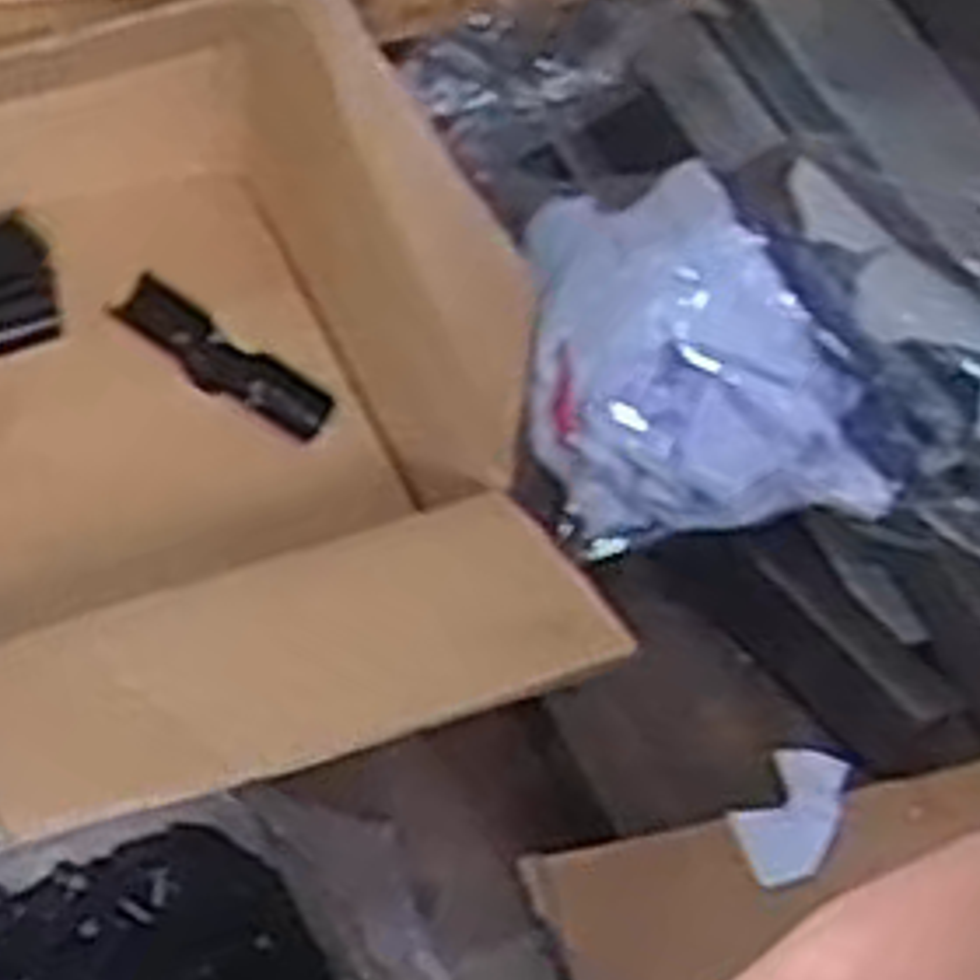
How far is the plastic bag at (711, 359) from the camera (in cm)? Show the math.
Edges: (696, 161), (696, 534)
True size ≈ 18.5 cm
Size in the image = 534 - 161 = 373 px
Focal length ≈ 1990 px
Depth = focal length · true size / size in the image = 1990 · 18.5 / 373 = 98.7 cm
